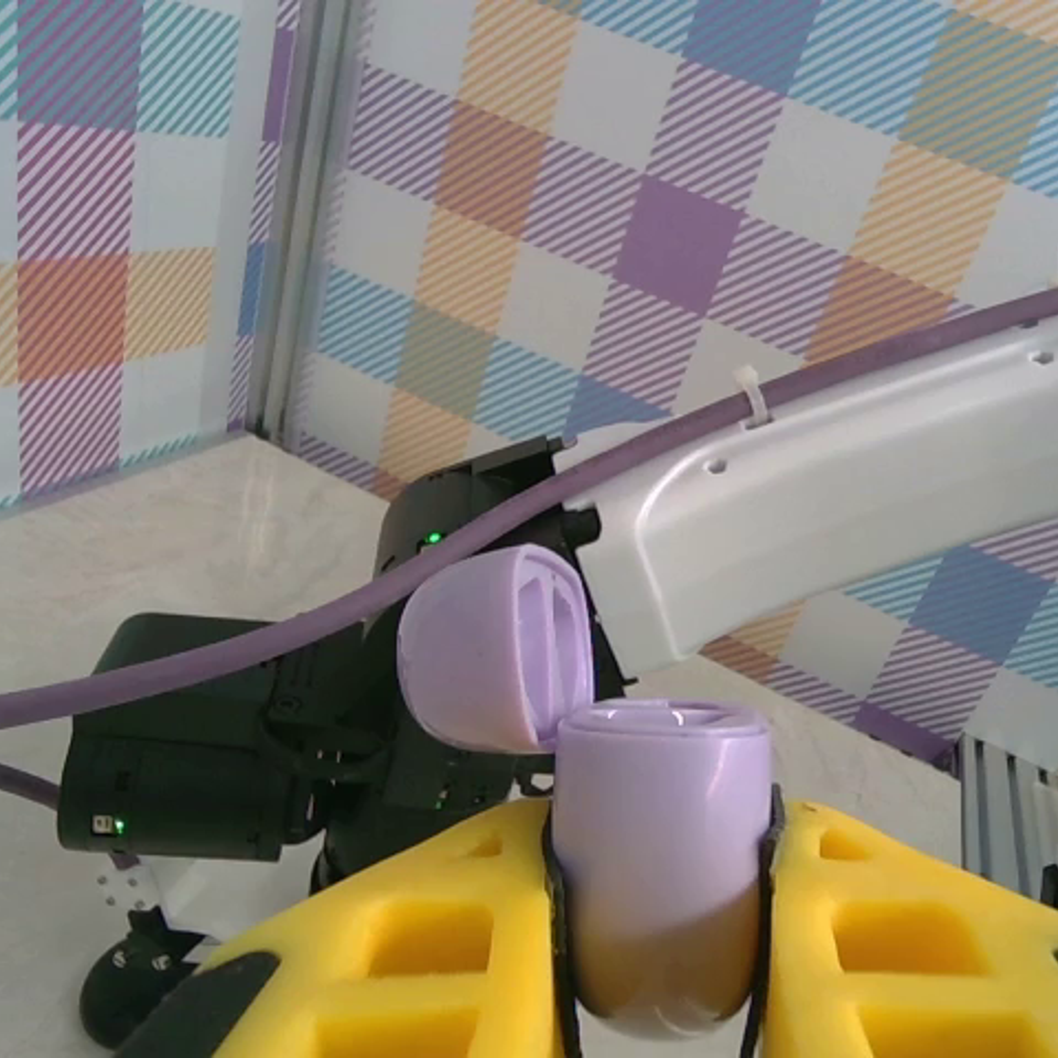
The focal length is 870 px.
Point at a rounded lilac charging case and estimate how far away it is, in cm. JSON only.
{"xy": [662, 783], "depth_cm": 7.1}
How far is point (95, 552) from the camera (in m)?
0.60
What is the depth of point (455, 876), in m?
0.07
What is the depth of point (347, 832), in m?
0.26
